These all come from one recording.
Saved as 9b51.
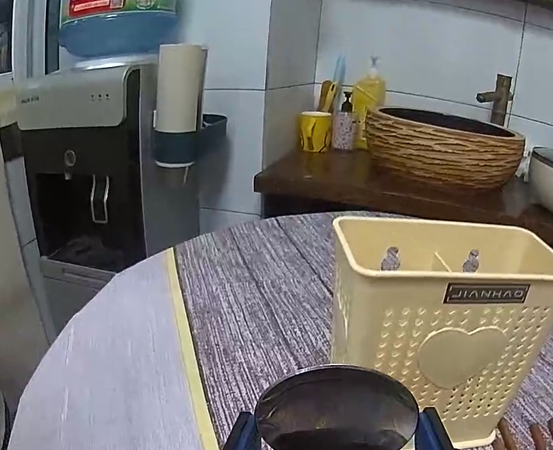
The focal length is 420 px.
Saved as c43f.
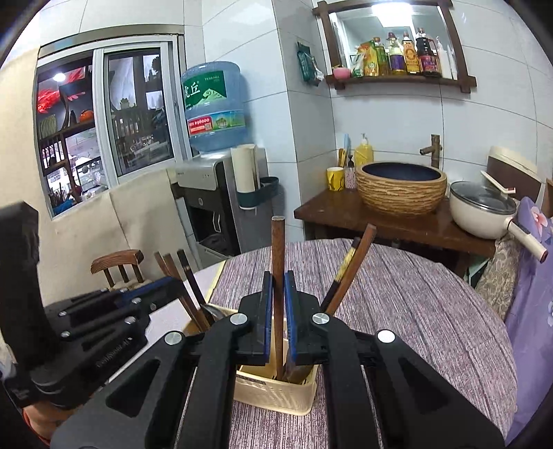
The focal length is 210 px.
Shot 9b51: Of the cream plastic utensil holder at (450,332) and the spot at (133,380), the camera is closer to the cream plastic utensil holder at (450,332).
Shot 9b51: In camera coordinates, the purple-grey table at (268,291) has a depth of 45.5 cm.
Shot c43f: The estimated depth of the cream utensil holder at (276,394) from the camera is 15.7 cm.
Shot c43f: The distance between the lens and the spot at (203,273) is 52.1 cm.
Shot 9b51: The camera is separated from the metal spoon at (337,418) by 10.4 cm.
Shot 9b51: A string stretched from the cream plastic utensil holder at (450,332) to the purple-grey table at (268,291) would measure 27.0 cm.
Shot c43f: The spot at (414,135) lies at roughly 79.2 cm from the camera.
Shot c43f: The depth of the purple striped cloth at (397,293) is 37.1 cm.
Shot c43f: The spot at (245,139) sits 86.0 cm from the camera.
